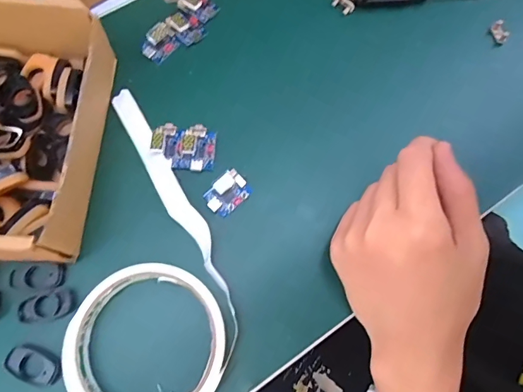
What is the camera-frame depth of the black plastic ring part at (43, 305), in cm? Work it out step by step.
Edges: (17, 315), (76, 298)
Real span parallel to the image plane ≈ 3.9 cm
Span in the image = √((76 − 17)² + (315 − 298)²) = 61 px
Focal length ≈ 400 px
Distance = focal length × real span / span in the image = 400 × 3.9 / 61 = 25.6 cm
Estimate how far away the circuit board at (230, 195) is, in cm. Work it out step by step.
Edges: (210, 210), (244, 178)
Real span parallel to the image plane ≈ 3.3 cm
Span in the image = √((244 − 210)² + (210 − 178)²) = 47 px
Distance = focal length × real span / span in the image = 400 × 3.3 / 47 = 28.1 cm
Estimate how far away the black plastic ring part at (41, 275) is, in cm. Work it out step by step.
Edges: (9, 276), (66, 276)
Real span parallel to the image plane ≈ 3.7 cm
Span in the image = 66 − 9 = 57 px
Distance = focal length × real span / span in the image = 400 × 3.7 / 57 = 26.0 cm
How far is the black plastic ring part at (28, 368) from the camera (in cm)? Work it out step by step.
Edges: (7, 353), (60, 376)
Real span parallel to the image plane ≈ 3.4 cm
Span in the image = √((60 − 7)² + (376 − 353)²) = 58 px
Distance = focal length × real span / span in the image = 400 × 3.4 / 58 = 23.4 cm
